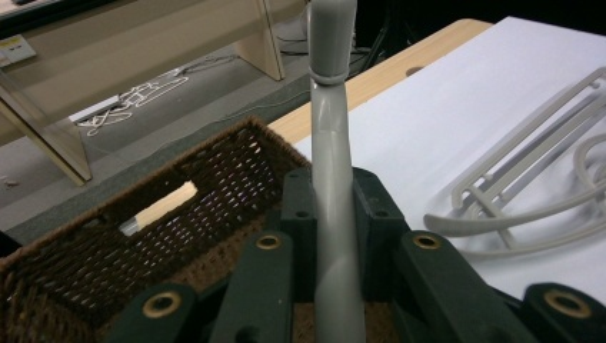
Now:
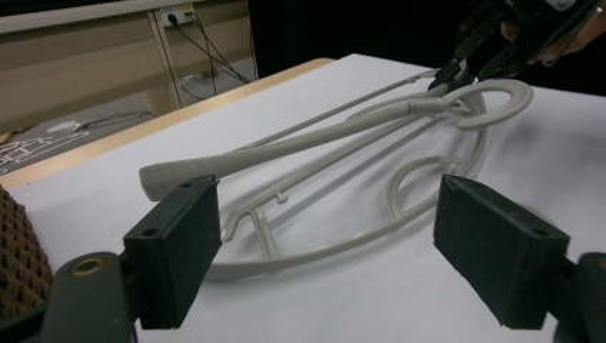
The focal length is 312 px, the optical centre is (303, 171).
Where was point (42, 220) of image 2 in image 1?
hidden
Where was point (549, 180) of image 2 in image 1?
out of view
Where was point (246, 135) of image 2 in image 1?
[435, 121]
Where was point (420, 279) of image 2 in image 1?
out of view
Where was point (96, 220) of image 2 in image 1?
hidden
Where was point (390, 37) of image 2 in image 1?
out of view
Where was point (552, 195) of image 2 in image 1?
out of view
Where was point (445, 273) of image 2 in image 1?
out of view
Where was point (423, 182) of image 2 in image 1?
out of view
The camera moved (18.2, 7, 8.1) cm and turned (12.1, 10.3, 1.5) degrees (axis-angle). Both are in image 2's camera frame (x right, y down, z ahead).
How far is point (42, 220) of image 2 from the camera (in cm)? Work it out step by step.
In image 1: hidden, so can't triangulate
Depth by eye: about 29.3 cm
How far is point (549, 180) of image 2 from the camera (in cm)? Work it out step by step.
In image 1: out of view, so can't triangulate
Depth by eye: about 29.5 cm
